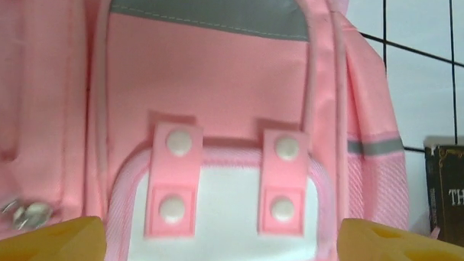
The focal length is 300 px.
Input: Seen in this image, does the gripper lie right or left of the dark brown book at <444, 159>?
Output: left
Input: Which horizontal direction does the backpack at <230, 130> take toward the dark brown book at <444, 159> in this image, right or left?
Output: right
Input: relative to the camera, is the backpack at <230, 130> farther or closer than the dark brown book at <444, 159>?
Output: closer
